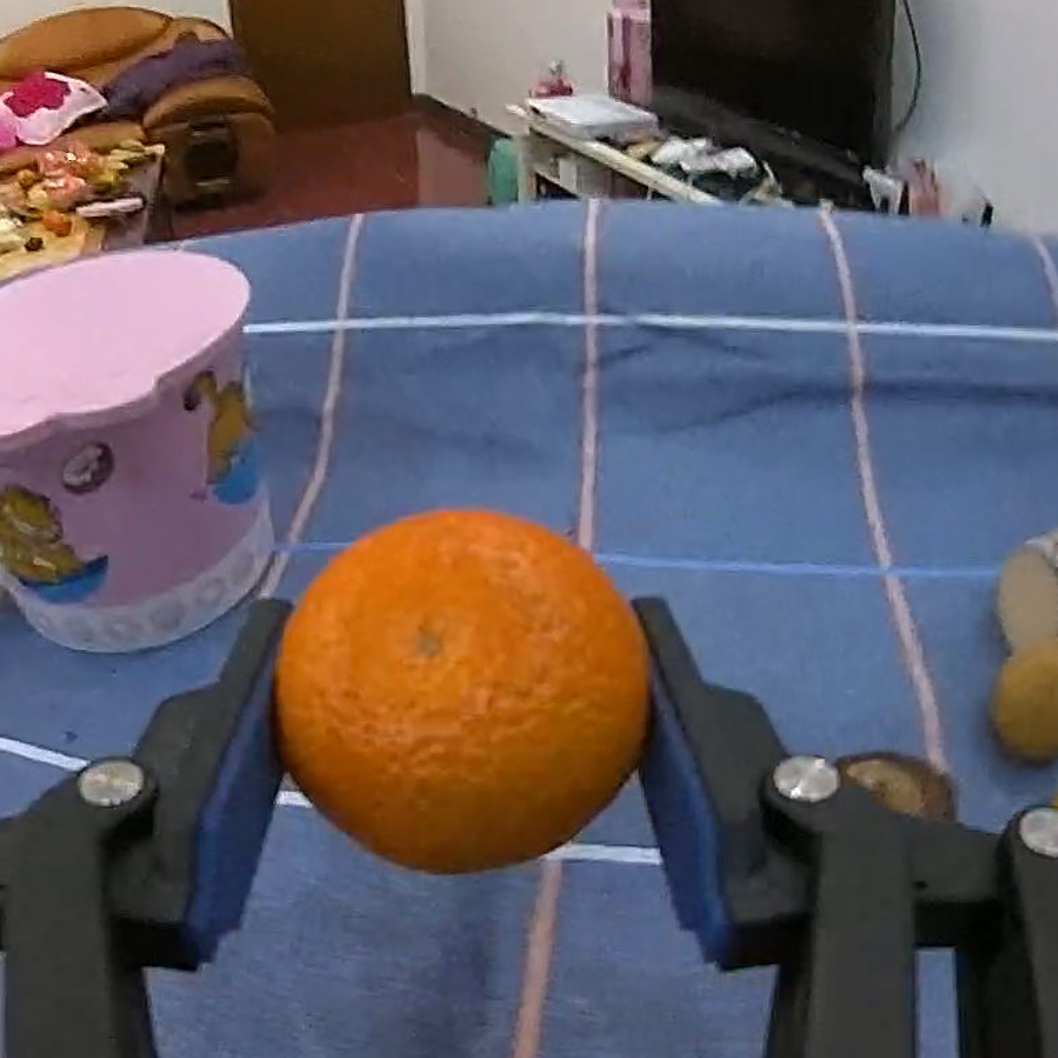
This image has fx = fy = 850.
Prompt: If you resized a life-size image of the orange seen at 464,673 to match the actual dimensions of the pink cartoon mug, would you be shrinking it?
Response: No.

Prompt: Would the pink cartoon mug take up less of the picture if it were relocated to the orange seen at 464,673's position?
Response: No.

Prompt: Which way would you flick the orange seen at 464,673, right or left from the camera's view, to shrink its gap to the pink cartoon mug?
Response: Left.

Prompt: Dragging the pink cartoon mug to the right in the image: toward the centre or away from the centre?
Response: Toward the centre.

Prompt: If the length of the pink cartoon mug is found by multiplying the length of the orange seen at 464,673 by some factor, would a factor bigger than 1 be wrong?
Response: No.

